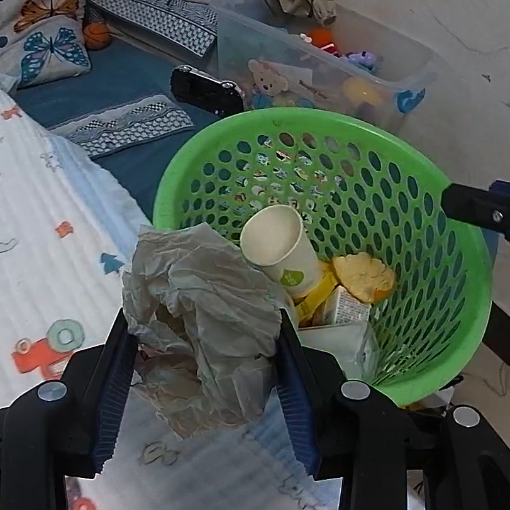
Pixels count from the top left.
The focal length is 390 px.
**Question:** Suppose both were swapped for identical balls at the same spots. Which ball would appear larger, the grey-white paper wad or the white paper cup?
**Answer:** The grey-white paper wad.

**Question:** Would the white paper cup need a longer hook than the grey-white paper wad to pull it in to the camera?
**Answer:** Yes.

